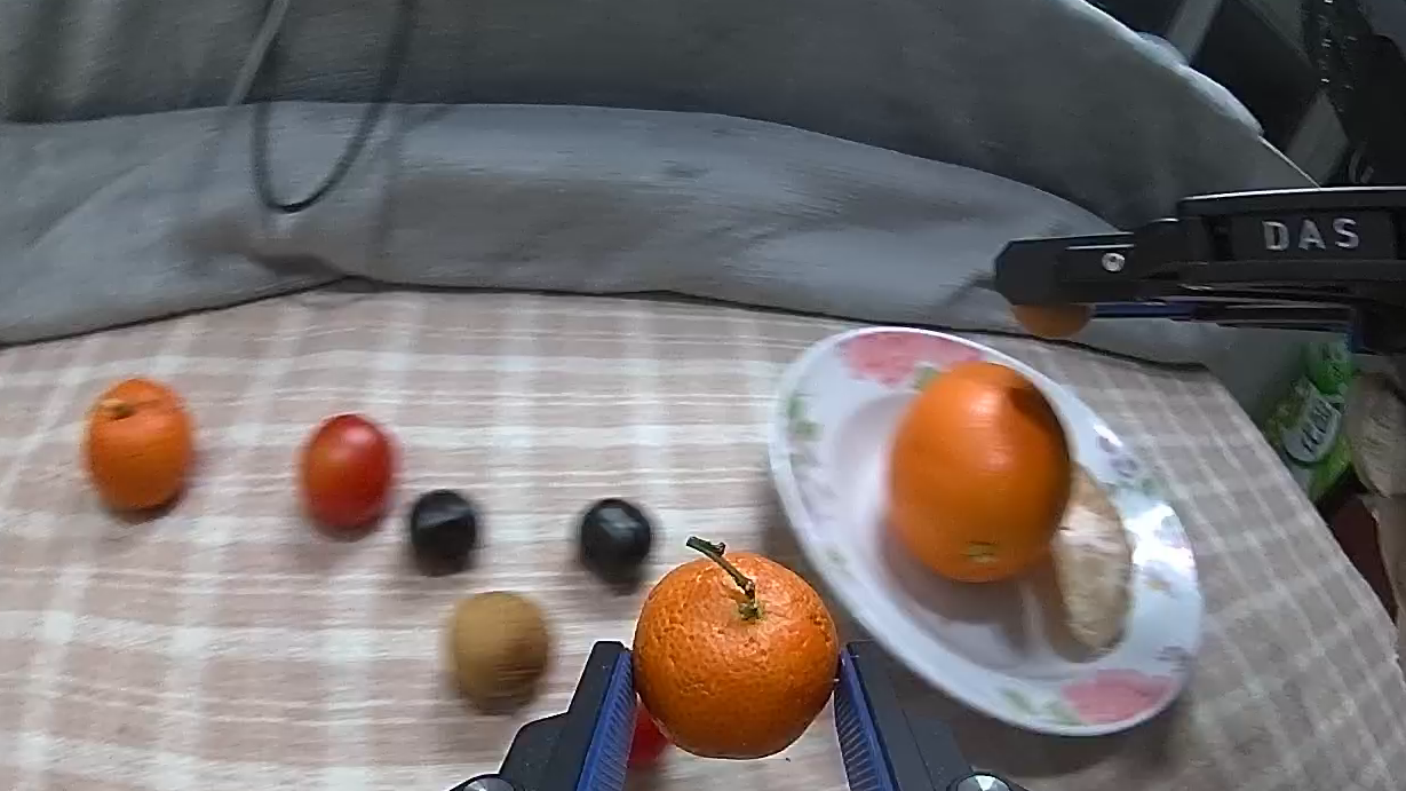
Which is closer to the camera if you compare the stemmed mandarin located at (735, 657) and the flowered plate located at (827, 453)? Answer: The stemmed mandarin.
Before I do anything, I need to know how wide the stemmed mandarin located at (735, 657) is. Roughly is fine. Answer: Approximately 4 centimeters.
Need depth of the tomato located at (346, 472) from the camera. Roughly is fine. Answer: Approximately 18 centimeters.
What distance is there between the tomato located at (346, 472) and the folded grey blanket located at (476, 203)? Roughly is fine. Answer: Approximately 13 centimeters.
